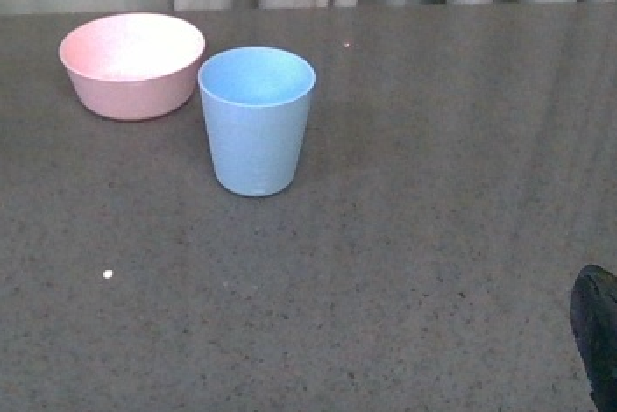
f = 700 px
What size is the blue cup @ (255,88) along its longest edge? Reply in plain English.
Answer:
Best guess, 103 millimeters.
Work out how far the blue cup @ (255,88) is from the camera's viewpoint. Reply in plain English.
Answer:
That's 500 millimeters.
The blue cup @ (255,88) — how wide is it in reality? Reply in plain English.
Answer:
I'd say 65 millimeters.
